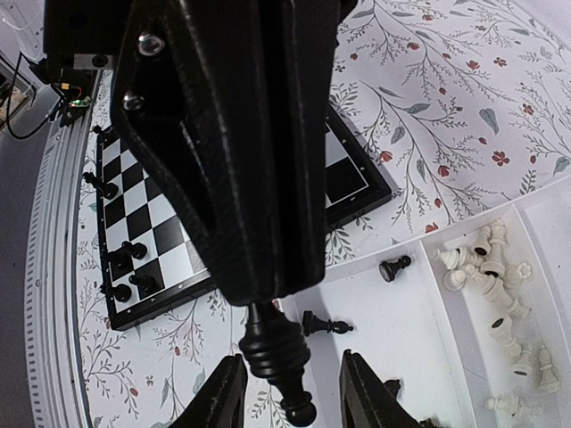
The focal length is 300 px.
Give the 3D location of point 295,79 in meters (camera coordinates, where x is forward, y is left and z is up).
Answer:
(0.057, -0.002, 0.027)

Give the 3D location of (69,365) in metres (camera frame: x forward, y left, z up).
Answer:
(0.259, 0.253, -0.178)

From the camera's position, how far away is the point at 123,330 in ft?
0.841

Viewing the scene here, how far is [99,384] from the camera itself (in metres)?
0.241

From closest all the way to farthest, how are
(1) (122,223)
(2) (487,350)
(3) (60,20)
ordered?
(3) (60,20) < (2) (487,350) < (1) (122,223)

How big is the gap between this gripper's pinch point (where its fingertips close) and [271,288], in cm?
5.5

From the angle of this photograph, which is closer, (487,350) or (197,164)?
(197,164)

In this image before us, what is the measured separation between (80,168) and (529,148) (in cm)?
56.0

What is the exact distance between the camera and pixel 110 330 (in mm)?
262

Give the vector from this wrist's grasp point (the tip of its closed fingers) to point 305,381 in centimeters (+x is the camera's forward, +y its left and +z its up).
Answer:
(10.8, -1.2, -7.3)

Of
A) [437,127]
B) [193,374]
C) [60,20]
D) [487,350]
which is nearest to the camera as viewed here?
[60,20]

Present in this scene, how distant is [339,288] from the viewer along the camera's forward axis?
222 millimetres

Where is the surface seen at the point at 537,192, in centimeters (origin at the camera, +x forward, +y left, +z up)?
(17.4, -18.7, 1.5)

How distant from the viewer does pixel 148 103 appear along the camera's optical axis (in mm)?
75

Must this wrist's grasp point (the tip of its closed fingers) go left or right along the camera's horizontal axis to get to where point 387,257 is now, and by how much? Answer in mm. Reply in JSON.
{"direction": "right", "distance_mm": 70}

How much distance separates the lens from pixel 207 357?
229 mm

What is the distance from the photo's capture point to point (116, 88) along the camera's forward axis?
0.240 feet

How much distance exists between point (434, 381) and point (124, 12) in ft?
0.845

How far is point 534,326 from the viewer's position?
16.4cm

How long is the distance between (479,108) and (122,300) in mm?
391

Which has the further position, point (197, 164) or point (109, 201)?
point (109, 201)

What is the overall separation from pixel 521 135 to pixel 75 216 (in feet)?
1.740

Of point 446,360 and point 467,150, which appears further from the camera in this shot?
point 467,150

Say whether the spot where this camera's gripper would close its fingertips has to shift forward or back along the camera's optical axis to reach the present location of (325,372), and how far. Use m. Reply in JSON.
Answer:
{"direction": "forward", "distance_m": 0.106}

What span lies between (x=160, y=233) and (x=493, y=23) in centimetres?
48.3

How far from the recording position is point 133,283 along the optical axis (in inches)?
9.17

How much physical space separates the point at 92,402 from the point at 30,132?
2.004 ft
